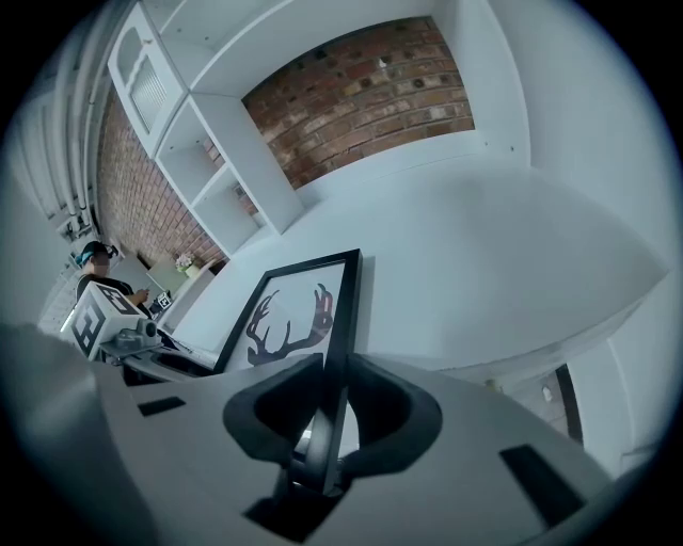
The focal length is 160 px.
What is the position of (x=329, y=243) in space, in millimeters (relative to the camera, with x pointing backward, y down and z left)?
(-280, -57, 16)

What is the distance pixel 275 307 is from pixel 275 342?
3.7 centimetres

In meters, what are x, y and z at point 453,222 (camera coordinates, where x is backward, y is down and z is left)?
(-0.179, -0.071, -0.151)

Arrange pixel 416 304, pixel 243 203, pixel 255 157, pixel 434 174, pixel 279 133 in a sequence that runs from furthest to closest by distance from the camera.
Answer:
pixel 243 203 > pixel 279 133 > pixel 255 157 > pixel 434 174 > pixel 416 304

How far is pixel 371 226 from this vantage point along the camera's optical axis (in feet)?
0.845

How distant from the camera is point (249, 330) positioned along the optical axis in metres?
0.153

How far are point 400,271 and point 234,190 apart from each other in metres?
0.882

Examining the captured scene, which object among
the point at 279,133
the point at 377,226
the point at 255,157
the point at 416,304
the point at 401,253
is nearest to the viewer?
the point at 416,304

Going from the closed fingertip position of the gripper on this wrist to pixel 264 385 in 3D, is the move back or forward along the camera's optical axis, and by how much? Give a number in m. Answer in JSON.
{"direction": "back", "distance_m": 0.045}

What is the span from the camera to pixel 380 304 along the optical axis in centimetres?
14.9

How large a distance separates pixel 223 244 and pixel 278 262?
399mm

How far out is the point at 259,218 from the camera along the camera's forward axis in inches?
27.11

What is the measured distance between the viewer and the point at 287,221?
1.668 feet

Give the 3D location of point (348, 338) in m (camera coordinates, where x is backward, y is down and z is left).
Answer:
(-0.117, 0.047, -0.008)

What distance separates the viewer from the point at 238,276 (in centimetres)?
38.3

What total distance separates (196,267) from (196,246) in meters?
0.169

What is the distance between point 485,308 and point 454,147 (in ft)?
1.872

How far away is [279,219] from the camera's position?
1.547ft

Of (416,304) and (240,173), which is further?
(240,173)

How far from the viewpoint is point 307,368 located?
0.293 feet

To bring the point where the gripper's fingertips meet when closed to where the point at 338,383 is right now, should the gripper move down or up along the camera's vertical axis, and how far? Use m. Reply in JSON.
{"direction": "down", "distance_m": 0.023}

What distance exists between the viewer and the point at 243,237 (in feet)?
2.087

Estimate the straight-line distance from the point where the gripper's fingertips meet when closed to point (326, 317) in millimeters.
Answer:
34

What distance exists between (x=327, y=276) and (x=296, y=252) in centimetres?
17.7

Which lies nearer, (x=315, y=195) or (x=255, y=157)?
(x=255, y=157)

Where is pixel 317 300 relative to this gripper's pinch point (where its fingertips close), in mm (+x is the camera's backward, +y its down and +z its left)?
(-42, -30, 12)
